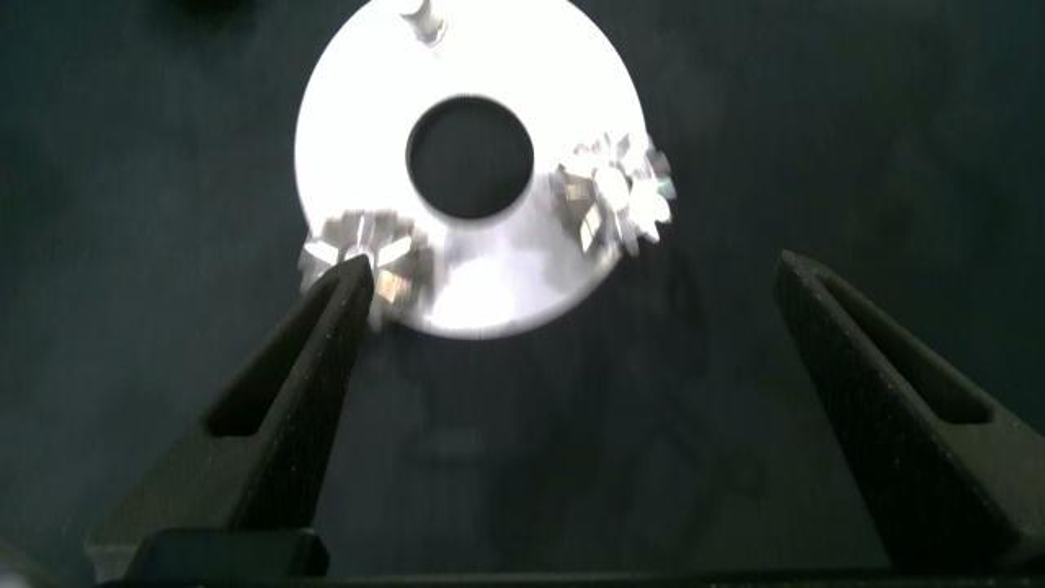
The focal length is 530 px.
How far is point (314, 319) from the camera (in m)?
0.102
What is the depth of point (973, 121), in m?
0.200
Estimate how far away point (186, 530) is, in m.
0.061
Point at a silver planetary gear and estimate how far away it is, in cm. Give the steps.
Position in the image: (379, 236)
Edges: (317, 235), (426, 291)
Apparent size = sqrt((426 - 317)^2 + (291 - 235)^2) = 123 px
Physical size ≈ 4.6 cm
Depth = focal length * physical size / apparent size = 530 * 4.6 / 123 = 19.8 cm
